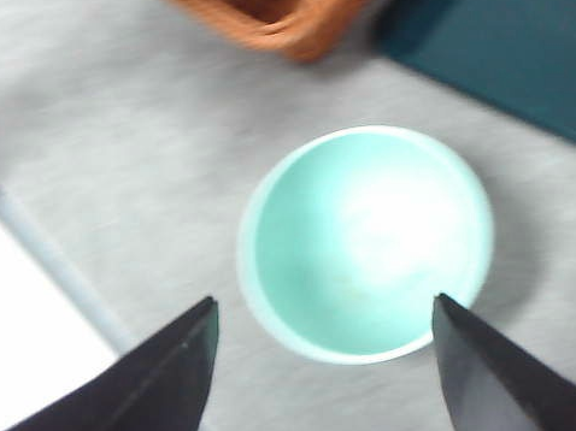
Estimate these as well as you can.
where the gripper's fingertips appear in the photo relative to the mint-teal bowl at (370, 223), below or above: Below.
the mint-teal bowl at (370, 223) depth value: 320 millimetres.
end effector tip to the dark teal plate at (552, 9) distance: 293 millimetres.
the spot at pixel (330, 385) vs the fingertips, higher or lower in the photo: Lower.
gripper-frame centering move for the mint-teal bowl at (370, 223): 28 millimetres right, then 66 millimetres down.
